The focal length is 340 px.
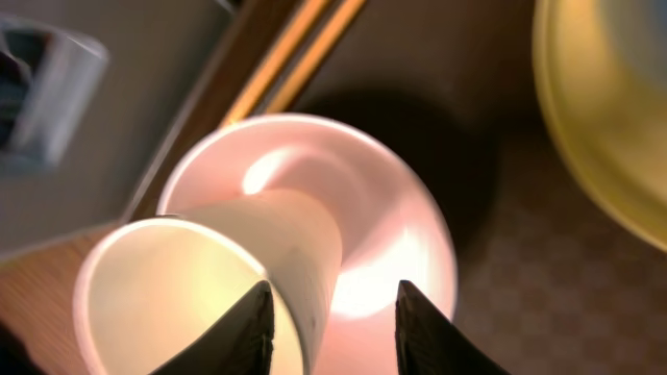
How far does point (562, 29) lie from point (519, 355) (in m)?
0.149

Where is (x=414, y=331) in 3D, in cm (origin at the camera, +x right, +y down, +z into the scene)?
(1.8, 3.2, 7.3)

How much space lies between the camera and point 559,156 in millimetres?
143

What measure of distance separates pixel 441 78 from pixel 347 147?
0.053 metres

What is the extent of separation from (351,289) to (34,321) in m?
0.242

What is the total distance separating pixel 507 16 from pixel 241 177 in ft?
0.425

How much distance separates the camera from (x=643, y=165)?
0.439 feet

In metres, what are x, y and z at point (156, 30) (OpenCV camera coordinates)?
(-0.066, -0.059, 0.128)

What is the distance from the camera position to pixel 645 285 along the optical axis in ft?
0.479

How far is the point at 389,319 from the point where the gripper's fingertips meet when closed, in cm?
9.0

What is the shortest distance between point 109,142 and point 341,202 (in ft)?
0.351

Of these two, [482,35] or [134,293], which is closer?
[134,293]

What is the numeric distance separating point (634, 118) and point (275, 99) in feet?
0.494

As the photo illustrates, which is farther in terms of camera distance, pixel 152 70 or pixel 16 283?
pixel 16 283

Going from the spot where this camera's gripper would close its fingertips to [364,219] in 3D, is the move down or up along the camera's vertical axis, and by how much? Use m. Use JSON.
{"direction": "up", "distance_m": 0.020}

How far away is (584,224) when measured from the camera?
0.481 ft

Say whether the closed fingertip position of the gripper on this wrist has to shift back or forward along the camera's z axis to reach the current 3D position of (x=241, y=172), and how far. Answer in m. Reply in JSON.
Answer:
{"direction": "forward", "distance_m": 0.052}

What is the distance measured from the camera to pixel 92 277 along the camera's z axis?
0.100 meters

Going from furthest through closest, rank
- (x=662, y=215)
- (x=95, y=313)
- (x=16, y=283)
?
(x=16, y=283) → (x=662, y=215) → (x=95, y=313)

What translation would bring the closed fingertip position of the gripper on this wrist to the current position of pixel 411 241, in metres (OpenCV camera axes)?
(0.035, -0.011, 0.053)

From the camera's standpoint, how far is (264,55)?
6.20 inches

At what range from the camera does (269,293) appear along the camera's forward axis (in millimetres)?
87

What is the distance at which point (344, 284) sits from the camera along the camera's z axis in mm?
175

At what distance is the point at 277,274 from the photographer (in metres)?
0.087

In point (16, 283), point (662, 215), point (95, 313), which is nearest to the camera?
point (95, 313)

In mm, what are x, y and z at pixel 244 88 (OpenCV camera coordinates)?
(-42, -48, 164)

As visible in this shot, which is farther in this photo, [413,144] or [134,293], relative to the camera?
[413,144]
